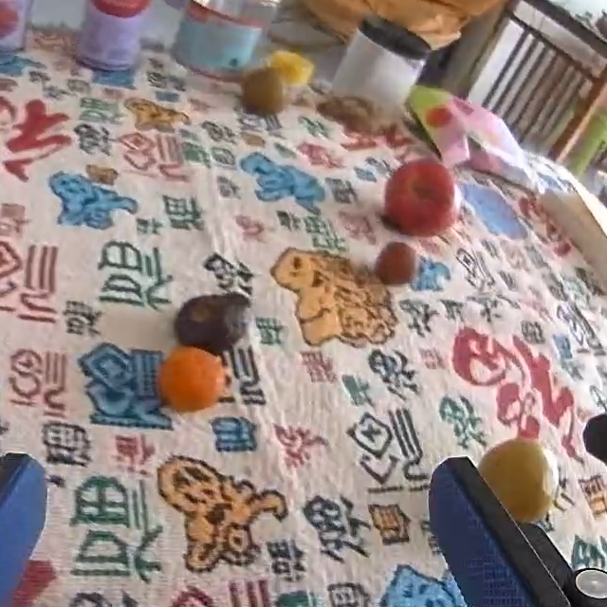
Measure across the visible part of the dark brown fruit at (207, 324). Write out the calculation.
Actual size ≈ 3.8 cm
Edge pixels: (176, 324), (247, 324)
Apparent size = 247 - 176 = 71 px
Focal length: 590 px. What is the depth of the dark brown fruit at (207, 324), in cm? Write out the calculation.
Distance = focal length * actual size / apparent size = 590 * 3.8 / 71 = 31.6 cm
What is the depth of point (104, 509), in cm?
24.2
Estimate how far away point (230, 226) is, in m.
0.415
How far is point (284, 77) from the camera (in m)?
0.558
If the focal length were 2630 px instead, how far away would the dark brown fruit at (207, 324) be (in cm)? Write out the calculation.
Distance = focal length * actual size / apparent size = 2630 * 3.8 / 71 = 140.8 cm
